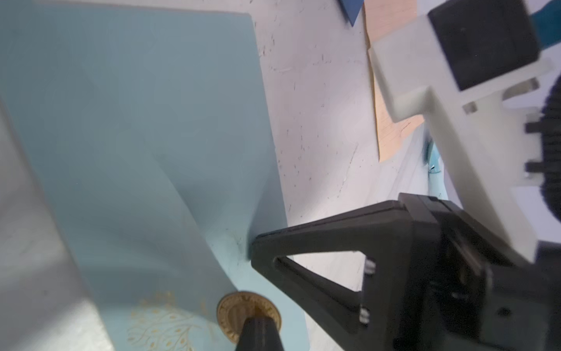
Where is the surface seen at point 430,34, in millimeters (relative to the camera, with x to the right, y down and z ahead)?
(53, -47, 99)

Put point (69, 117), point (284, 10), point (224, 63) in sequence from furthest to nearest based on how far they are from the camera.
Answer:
point (284, 10) > point (224, 63) > point (69, 117)

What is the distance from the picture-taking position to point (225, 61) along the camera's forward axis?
13.1 centimetres

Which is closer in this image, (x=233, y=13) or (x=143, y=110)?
(x=143, y=110)

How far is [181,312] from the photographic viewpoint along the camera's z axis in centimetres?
12.1

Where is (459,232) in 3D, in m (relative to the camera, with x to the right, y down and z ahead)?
(0.070, 0.021, 0.108)

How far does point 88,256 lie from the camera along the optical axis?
0.091 m

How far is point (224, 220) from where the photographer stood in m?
0.138

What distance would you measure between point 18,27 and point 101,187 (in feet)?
0.167

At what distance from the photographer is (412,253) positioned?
0.331 feet

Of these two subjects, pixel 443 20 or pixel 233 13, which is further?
pixel 233 13

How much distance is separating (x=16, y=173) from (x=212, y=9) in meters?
0.101

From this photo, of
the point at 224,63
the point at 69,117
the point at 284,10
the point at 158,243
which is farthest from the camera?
the point at 284,10

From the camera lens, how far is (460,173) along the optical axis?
10.8 centimetres

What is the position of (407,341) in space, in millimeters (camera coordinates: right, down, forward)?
(50, 62, 106)

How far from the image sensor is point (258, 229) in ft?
0.515

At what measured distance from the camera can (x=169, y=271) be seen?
0.378 ft

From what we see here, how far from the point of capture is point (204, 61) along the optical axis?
12.2 cm

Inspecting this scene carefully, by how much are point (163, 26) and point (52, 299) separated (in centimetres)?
10.5

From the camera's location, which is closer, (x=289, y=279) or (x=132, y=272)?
(x=132, y=272)

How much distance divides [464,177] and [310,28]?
0.132 m

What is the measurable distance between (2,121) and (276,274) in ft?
0.407

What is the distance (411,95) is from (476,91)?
0.020 m
